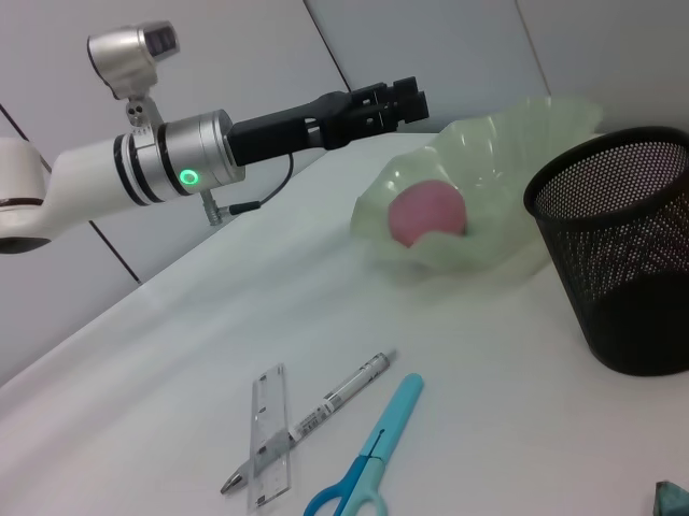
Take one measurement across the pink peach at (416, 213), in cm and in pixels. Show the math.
Real span ~ 6.8 cm
Endpoints: (388, 220), (464, 203)
Span in pixels = sqrt((464 - 388)**2 + (220 - 203)**2) = 78 px
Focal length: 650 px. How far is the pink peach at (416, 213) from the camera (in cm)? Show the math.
Distance = focal length * real span / span in pixels = 650 * 6.8 / 78 = 56.7 cm
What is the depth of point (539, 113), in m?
0.575
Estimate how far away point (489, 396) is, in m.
0.387
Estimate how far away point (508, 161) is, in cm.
60.6
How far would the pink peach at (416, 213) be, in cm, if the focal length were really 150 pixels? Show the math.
Distance = focal length * real span / span in pixels = 150 * 6.8 / 78 = 13.1 cm
